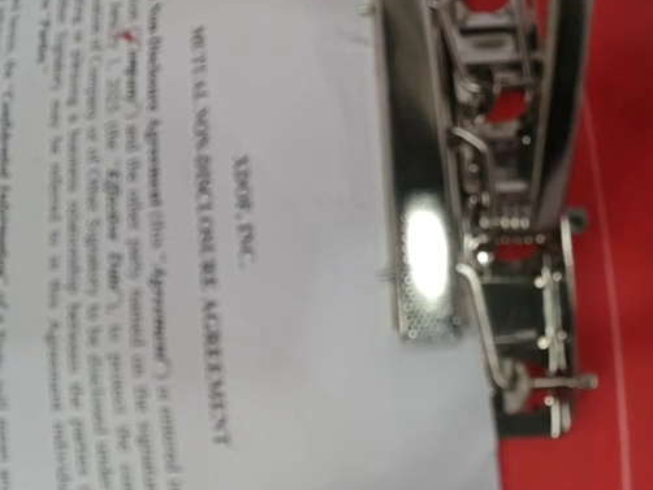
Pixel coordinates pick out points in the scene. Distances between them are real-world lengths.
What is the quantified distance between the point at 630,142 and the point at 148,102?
0.09m

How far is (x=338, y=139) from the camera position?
0.11 m

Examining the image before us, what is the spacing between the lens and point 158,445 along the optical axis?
0.341ft

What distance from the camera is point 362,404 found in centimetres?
10.0

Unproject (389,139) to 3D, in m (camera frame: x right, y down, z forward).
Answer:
(0.010, -0.017, 0.107)

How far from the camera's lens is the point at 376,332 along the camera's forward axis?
0.336ft

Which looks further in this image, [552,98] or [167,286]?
[167,286]

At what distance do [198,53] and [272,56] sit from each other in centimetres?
1.5

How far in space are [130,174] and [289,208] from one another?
0.03 meters

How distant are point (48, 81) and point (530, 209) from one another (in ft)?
0.32

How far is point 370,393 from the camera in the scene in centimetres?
10.0

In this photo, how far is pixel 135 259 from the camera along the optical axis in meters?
0.11

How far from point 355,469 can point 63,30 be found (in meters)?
0.10

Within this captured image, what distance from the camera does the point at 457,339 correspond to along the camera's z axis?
0.325 ft

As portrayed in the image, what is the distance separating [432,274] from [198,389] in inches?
1.64

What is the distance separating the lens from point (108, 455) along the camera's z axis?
0.10 meters

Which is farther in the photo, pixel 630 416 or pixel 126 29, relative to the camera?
pixel 126 29

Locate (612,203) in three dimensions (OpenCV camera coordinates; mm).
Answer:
(46, -6, 102)

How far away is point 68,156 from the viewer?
121 millimetres

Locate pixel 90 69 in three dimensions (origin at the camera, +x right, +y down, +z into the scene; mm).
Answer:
(-47, -35, 125)
